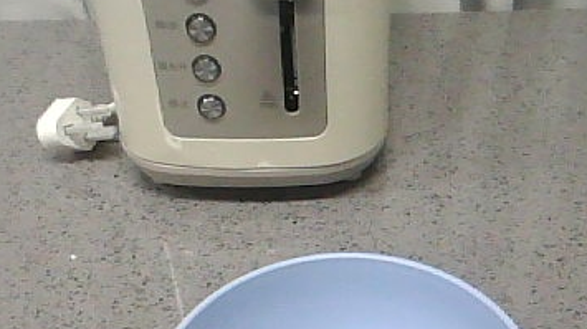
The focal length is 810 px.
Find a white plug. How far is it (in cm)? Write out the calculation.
Pixel: (71, 121)
Edge pixels: (37, 123), (103, 123)
Span in pixels = 103 - 37 = 66 px
True span ≈ 3.6 cm
Depth = focal length * true span / span in pixels = 810 * 3.6 / 66 = 44.2 cm
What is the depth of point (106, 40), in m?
0.398
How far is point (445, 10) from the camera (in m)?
0.641
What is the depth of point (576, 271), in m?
0.401
